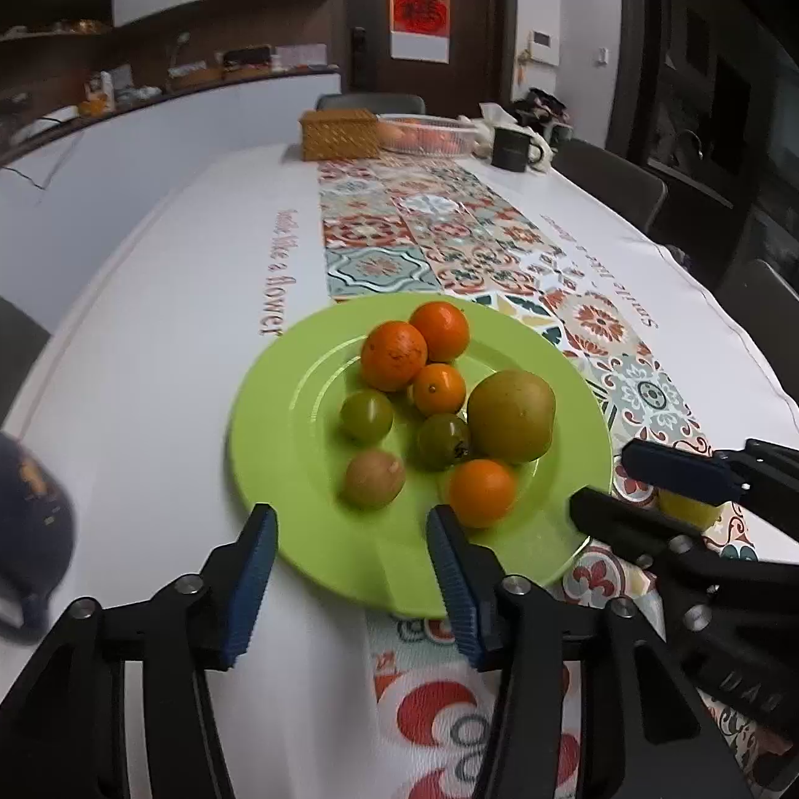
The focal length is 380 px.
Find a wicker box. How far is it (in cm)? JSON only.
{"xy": [341, 131], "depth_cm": 59.6}
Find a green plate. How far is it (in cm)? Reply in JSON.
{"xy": [289, 450], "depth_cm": 19.8}
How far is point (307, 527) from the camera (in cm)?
16.7
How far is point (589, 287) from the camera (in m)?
0.334
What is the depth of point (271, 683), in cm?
13.6
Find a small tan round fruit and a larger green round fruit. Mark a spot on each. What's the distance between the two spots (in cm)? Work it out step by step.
Small tan round fruit: at (375, 472), depth ≈ 16.8 cm
Larger green round fruit: at (511, 409), depth ≈ 16.9 cm
Offset in the image plane ≈ 7.2 cm
Depth offset = 16.9 − 16.8 = 0.1 cm
Distance = √(offset in the image plane² + depth offset²) = √(7.2² + 0.1²) = 7.2 cm
